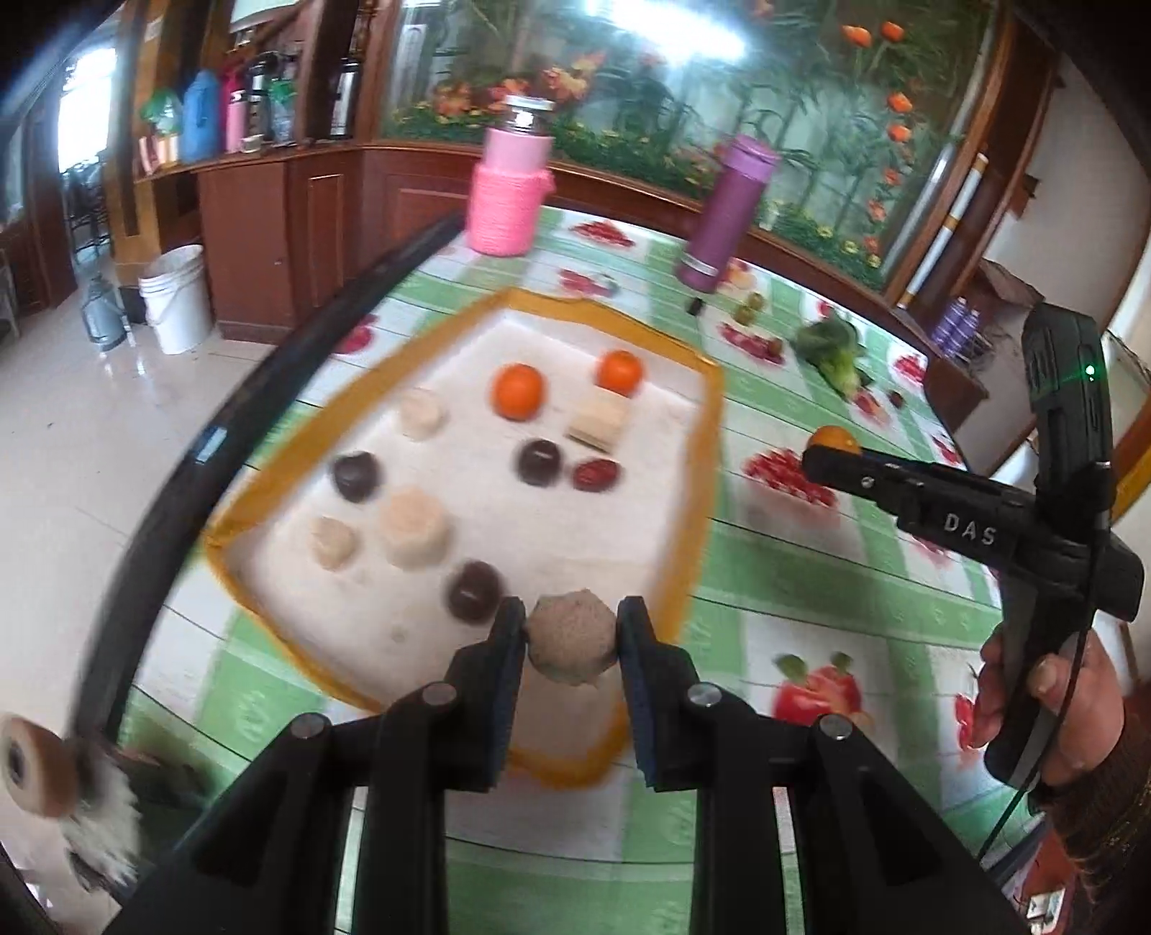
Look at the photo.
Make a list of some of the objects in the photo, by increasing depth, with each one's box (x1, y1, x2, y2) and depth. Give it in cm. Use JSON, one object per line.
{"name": "dark brown round food", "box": [446, 561, 504, 624], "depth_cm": 18.1}
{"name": "small orange fruit", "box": [806, 425, 861, 454], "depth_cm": 18.7}
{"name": "dark brown round food", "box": [331, 452, 382, 503], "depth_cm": 20.0}
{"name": "dark brown round food", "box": [516, 439, 562, 487], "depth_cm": 23.8}
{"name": "red date", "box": [572, 458, 622, 493], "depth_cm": 25.0}
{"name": "small orange fruit", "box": [490, 363, 546, 421], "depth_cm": 25.9}
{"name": "small orange fruit", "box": [596, 350, 644, 396], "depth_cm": 30.0}
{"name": "pink bottle", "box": [467, 96, 554, 256], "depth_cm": 36.0}
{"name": "purple bottle", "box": [676, 134, 778, 293], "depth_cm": 37.4}

